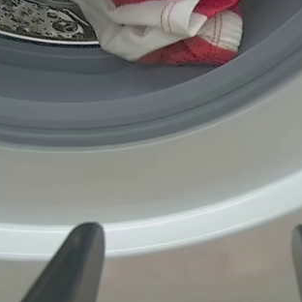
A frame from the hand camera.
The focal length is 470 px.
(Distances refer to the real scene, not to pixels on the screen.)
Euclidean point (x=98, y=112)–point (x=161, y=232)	8.6 cm
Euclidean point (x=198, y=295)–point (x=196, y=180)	10.2 cm
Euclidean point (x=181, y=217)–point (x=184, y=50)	9.8 cm
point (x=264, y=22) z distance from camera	23.3 cm
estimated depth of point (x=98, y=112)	23.9 cm
